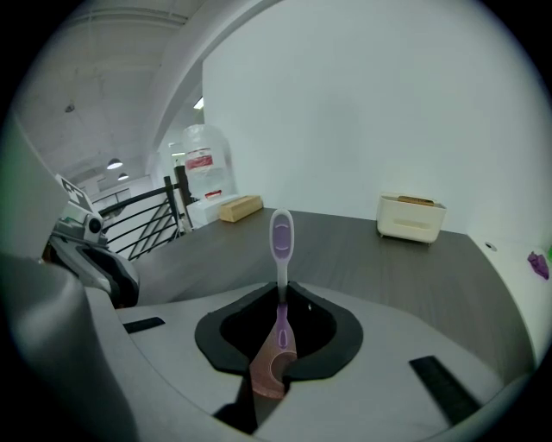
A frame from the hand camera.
Question: Going by depth from the camera, is the purple-and-white toothbrush seen at (281, 235) the nearer one relative to the spot at (365, 249)? Return JSON.
Answer: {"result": true}

Question: What's the 3D distance the purple-and-white toothbrush seen at (281, 235) to the spot at (172, 291), in centimetres? Return JSON.
Answer: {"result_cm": 35.1}

Question: Need the closer of the spot at (358, 122) and the spot at (366, 256) to the camera. Return JSON.
Answer: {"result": "spot at (366, 256)"}

Question: Looking at this photo, what's the depth of the spot at (311, 167), in centimetres? Return JSON.
Answer: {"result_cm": 53.3}

Question: Which has more distance from the camera: the spot at (364, 146) or the spot at (185, 280)? Return JSON.
Answer: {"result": "spot at (364, 146)"}

Question: Between the spot at (364, 146) and the spot at (365, 249), what's the distance, in centimetres? Return JSON.
Answer: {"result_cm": 36.2}

Question: Where along the depth axis is the spot at (172, 291), counting from the camera, in centimetres? Return JSON.
Answer: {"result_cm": 24.4}

